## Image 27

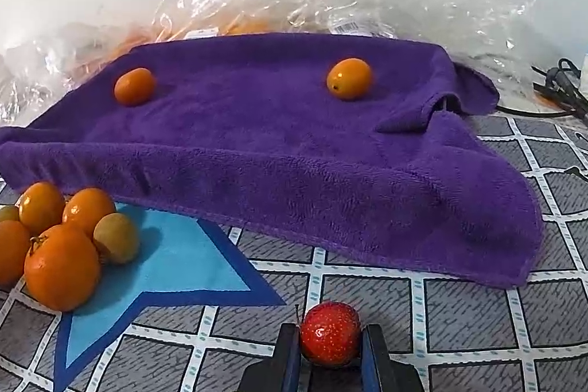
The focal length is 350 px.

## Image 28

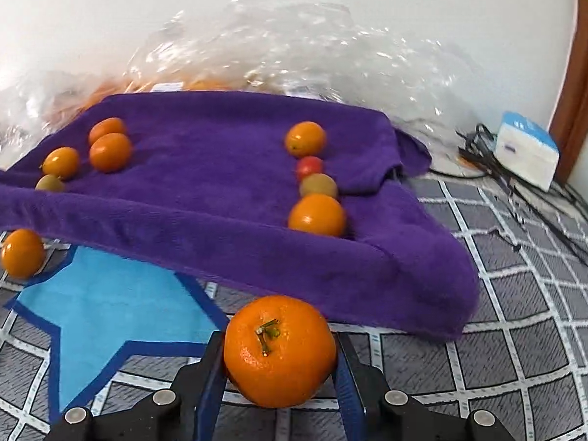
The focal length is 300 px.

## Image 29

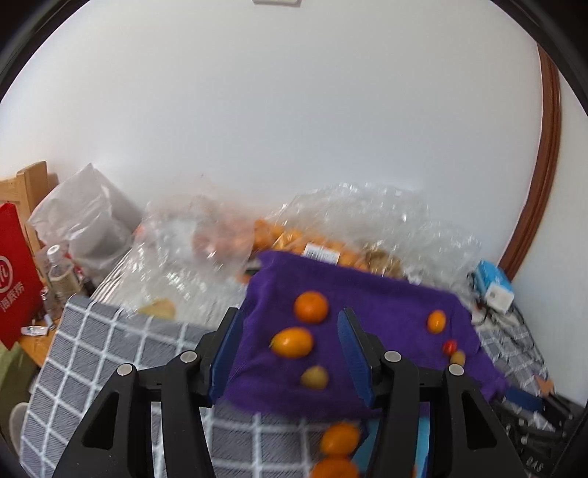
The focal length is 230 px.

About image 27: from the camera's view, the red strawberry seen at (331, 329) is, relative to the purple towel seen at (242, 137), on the right.
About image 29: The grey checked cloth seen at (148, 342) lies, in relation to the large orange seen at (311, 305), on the left side of it in the image.
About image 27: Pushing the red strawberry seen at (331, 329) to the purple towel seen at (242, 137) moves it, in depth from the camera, farther
